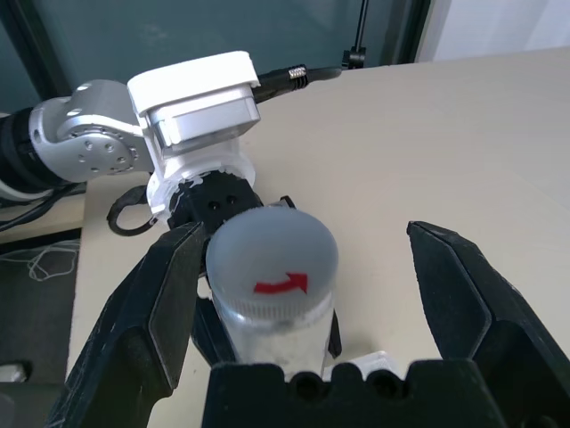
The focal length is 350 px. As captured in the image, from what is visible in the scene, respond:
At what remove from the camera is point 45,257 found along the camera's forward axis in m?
1.241

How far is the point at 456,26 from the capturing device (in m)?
1.493

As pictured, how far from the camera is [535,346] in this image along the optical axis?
0.068 meters

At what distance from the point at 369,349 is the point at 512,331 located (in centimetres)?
26.5

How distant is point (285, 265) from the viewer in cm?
12.7

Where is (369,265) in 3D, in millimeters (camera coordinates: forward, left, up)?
(389, -100, -58)

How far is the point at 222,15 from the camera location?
1.156m

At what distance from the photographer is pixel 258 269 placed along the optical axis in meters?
0.126

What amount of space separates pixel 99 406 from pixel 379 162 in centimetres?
51.7

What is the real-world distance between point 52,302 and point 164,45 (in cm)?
91.8

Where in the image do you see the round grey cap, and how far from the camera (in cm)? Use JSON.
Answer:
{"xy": [272, 264], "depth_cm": 12.7}

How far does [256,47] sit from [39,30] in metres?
0.676

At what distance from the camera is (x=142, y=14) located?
1.091 meters

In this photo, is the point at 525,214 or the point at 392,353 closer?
the point at 392,353

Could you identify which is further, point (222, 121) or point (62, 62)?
point (62, 62)

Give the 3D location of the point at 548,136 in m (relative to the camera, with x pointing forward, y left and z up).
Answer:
(0.594, -0.461, 0.131)

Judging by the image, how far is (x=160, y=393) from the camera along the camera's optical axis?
8.4 cm
